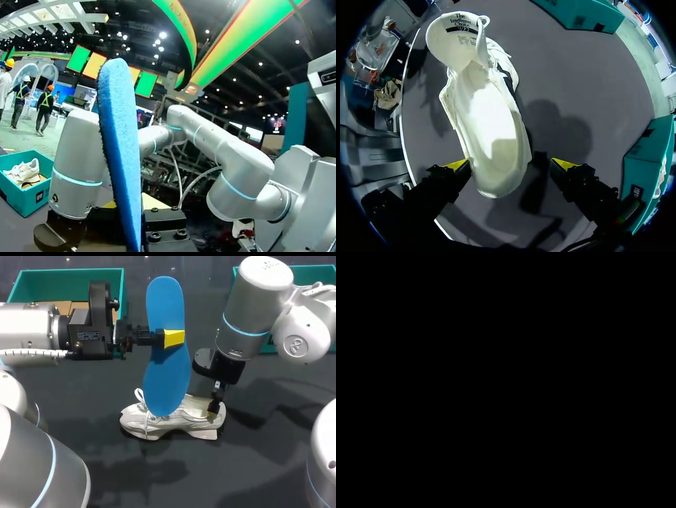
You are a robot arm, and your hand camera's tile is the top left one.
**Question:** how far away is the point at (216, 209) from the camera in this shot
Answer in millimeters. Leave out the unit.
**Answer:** 288

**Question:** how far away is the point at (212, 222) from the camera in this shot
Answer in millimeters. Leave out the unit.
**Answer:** 2273

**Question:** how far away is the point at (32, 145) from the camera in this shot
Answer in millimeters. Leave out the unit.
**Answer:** 2087

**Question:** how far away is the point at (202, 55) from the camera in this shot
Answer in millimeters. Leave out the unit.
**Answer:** 4695

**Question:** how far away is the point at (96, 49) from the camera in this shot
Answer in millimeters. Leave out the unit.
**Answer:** 5597

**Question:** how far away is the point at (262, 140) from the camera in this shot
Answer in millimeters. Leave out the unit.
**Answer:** 5846

